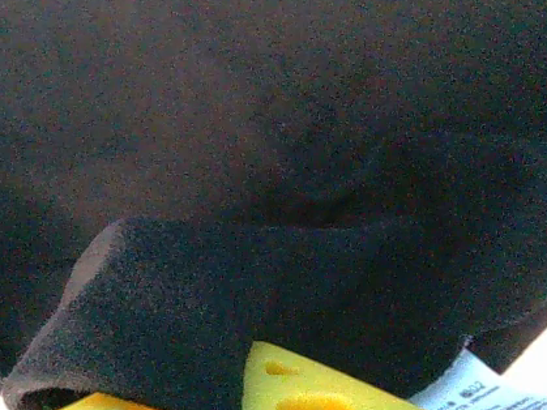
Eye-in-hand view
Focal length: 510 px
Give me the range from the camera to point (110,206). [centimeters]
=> 30.5 centimeters
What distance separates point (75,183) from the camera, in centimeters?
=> 31.8 centimeters
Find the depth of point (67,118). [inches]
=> 12.8 inches
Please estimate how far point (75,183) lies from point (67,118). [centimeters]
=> 4.5 centimeters
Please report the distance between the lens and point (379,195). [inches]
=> 9.5 inches
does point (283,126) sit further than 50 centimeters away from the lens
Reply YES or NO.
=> NO
